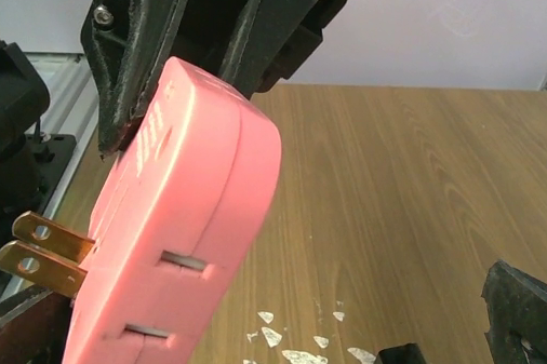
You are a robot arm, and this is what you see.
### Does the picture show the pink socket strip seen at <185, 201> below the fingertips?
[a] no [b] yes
[a] no

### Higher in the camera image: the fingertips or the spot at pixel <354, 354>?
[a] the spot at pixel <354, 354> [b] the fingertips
[b] the fingertips

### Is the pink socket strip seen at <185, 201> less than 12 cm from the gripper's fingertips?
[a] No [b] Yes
[b] Yes

